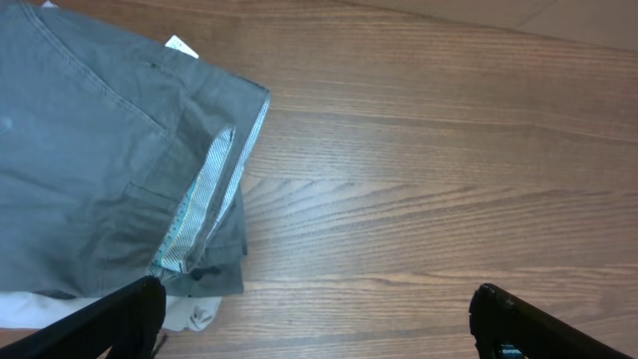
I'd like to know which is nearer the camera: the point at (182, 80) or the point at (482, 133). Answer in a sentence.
The closer one is the point at (182, 80).

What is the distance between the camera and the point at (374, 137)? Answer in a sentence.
Its depth is about 445 mm.

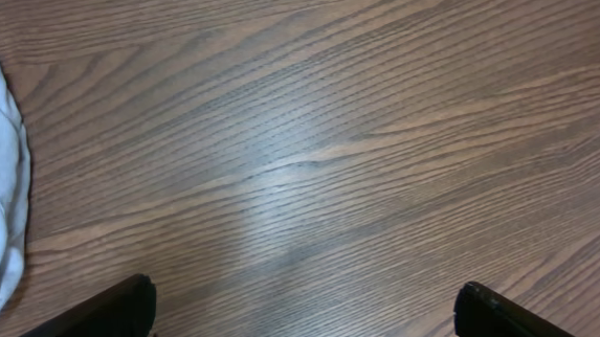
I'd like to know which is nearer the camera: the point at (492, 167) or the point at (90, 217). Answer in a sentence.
The closer one is the point at (90, 217).

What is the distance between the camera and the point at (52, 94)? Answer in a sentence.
Its depth is about 254 mm.

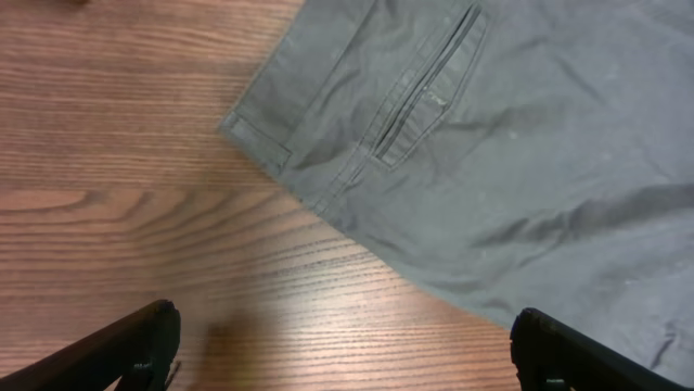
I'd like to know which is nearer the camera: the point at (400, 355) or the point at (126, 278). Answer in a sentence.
The closer one is the point at (126, 278).

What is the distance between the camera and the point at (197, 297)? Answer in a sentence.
Its depth is about 279 mm.

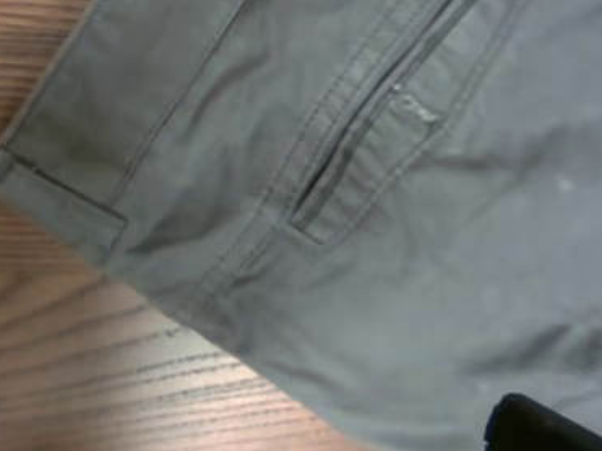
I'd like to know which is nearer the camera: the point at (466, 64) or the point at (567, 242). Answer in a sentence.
The closer one is the point at (466, 64).

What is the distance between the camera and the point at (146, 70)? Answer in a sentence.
Its depth is about 182 mm.

